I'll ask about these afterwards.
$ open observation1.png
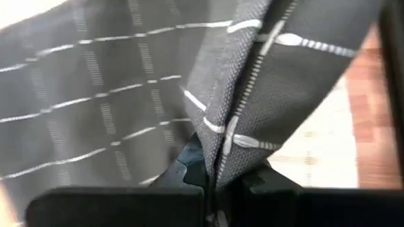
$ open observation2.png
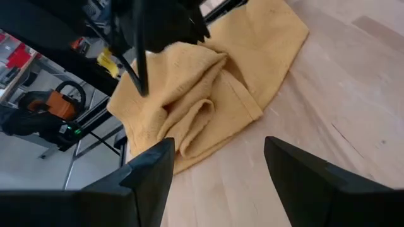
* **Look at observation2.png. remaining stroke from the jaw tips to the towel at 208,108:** 176 millimeters.
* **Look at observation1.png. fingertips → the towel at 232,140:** 41 millimeters.
